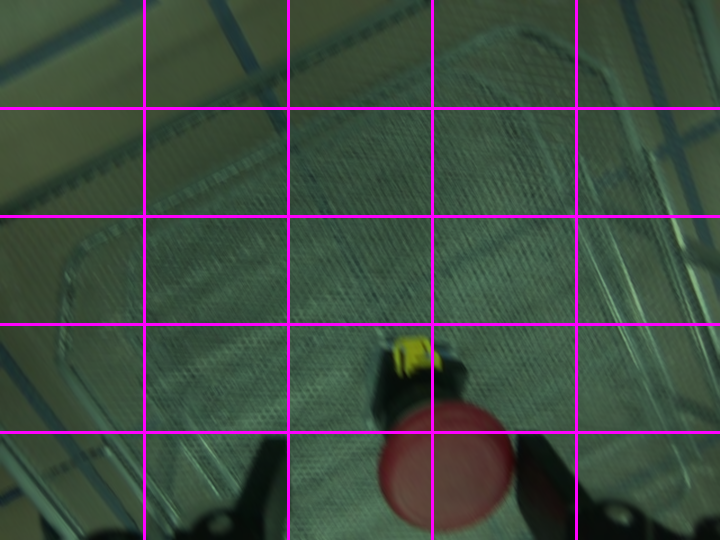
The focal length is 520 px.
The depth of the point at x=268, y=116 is 33 cm.
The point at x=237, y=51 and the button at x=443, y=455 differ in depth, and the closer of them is the button at x=443, y=455.
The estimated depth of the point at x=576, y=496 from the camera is 12 cm.
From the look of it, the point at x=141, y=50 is 32 cm from the camera.
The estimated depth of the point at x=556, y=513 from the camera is 12 cm.
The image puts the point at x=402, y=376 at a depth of 21 cm.
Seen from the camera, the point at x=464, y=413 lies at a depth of 16 cm.
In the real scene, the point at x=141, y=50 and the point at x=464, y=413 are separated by 29 cm, point to point.
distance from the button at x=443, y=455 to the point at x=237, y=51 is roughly 27 cm
